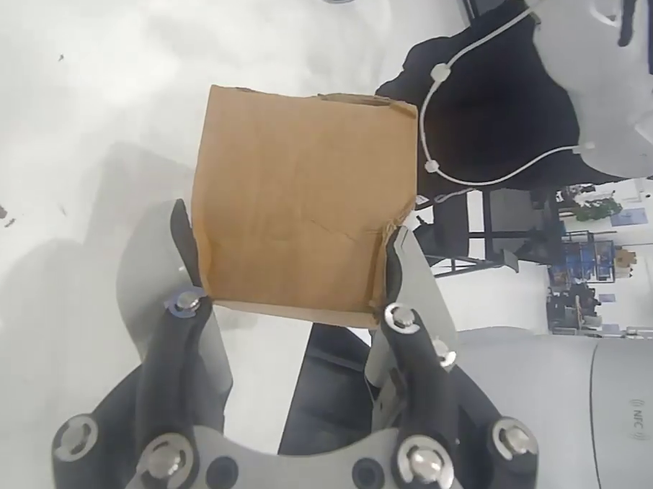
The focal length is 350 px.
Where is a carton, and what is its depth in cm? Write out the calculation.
Location: (305, 173)
Edges: (193, 186), (403, 218)
Span in pixels = sqrt((403 - 193)^2 + (218 - 186)^2) = 212 px
Actual span ≈ 7.8 cm
Depth = focal length * actual span / span in pixels = 350 * 7.8 / 212 = 12.9 cm
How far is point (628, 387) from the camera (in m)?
0.330
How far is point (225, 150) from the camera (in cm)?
13.0
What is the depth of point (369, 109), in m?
0.136
